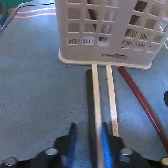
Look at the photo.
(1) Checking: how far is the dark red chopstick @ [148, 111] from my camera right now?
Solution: 134 mm
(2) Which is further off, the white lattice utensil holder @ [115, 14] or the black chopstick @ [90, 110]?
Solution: the black chopstick
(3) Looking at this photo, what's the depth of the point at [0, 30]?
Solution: 182 mm
